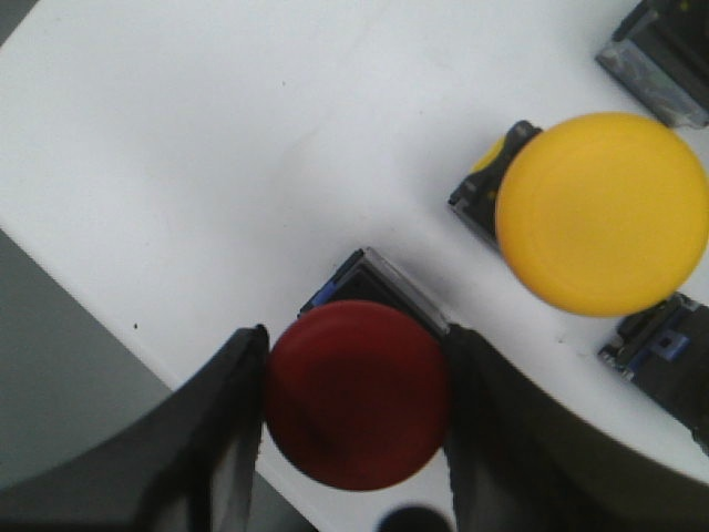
Input: What's the range from the camera to the surface at x=218, y=396? Give it in m. A rough figure will do. Just the number.
Output: 0.09
Input: What's the range from the camera to the surface at x=564, y=336? Give it in m. A rough figure will do. Just the number.
Output: 0.18
Input: What's the range from the camera to the surface at x=664, y=286? Give it in m. A rough figure will do. Just the number.
Output: 0.10
Input: What's the range from the camera to the surface at x=297, y=63? Give it in m. A rough figure will do. Just the number.
Output: 0.18
Input: What's the range from the camera to the surface at x=90, y=93? Give it in m. A rough figure will do. Just the number.
Output: 0.18
Input: What's the range from the camera to the surface at x=392, y=184? Give it in m. A rough figure will do. Just the number.
Output: 0.18
Input: Estimate the camera's range to the surface at x=664, y=185. Give it in m. A rough figure will do. Just the number.
Output: 0.10
Input: What's the spatial distance between the surface at x=297, y=63 and the surface at x=564, y=336? Give it in m. A rough figure will do. Just the number.
Output: 0.12
